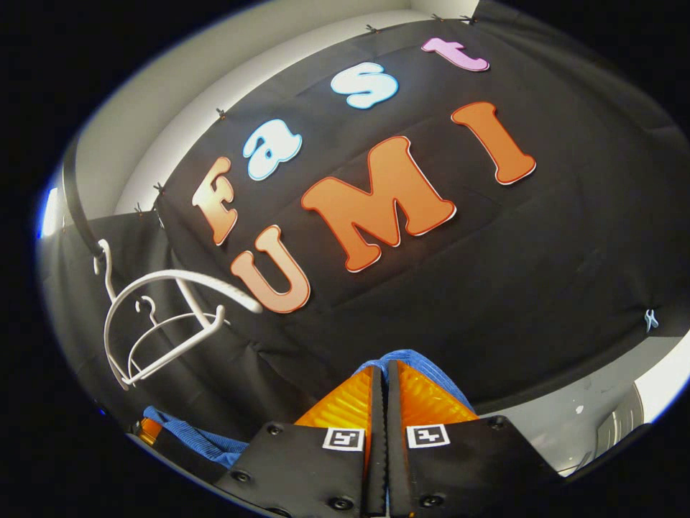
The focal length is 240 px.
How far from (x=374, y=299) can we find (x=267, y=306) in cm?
41.4

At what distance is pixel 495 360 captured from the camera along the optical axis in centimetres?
72.7

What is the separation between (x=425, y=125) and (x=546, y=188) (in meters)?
0.474

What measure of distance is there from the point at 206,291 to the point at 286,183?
0.618 meters

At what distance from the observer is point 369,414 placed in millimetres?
77

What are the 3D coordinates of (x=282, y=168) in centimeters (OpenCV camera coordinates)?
(-22.4, -34.7, 72.1)

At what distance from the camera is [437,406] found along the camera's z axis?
0.077 metres

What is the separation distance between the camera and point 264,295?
2.696 ft

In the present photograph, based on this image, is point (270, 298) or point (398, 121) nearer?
point (398, 121)

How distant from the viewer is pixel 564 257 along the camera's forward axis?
551mm

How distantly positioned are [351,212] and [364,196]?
0.069 m

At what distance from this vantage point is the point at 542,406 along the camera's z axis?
677 mm

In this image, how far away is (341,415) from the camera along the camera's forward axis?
0.078m

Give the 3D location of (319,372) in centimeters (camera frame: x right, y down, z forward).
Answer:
(-12.9, 56.1, 90.8)

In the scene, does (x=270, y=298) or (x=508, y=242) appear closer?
(x=508, y=242)

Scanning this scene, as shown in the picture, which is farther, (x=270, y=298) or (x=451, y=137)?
(x=270, y=298)

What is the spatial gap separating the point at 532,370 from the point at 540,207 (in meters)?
0.864

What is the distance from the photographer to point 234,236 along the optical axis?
79.3cm

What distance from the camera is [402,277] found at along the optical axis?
2.354 ft

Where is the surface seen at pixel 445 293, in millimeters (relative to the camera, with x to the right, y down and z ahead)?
(330, 128, 703)

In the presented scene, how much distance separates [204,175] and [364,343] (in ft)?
3.215
